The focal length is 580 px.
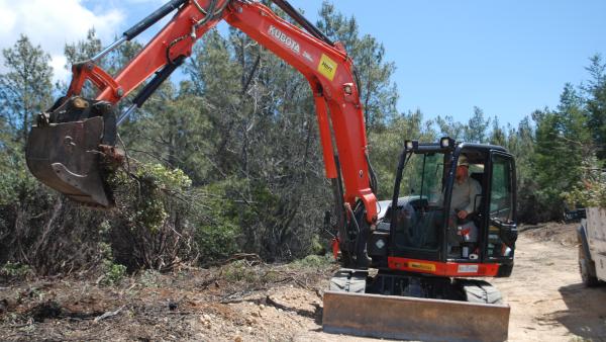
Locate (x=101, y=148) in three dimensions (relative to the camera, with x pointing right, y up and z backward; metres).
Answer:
(-2.05, 0.23, -5.91)

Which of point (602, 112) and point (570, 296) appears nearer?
point (570, 296)

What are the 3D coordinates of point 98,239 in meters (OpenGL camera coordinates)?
(-4.22, -1.41, -11.98)

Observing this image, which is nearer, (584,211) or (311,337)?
(311,337)

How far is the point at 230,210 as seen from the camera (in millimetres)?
18438

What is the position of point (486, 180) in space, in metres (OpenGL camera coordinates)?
(2.47, -0.13, -7.84)

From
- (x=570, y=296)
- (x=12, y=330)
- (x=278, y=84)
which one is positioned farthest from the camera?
(x=278, y=84)

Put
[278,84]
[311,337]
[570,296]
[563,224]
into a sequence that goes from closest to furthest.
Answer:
[311,337]
[570,296]
[278,84]
[563,224]

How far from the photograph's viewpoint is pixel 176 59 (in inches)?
277

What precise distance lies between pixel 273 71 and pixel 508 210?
507 inches

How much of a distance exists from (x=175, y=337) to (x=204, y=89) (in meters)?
16.4

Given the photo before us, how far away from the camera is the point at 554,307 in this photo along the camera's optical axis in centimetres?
975

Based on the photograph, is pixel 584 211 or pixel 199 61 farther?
pixel 199 61

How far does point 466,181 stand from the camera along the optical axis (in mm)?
7945

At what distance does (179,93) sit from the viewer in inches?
971

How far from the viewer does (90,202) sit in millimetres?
6027

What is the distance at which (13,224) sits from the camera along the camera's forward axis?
35.9 ft

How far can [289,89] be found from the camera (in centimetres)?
1975

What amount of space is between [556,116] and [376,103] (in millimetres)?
14538

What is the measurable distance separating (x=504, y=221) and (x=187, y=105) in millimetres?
14344

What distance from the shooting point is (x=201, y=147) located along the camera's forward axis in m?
20.3

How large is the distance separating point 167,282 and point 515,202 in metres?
6.23

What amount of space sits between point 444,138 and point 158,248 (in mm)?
7870
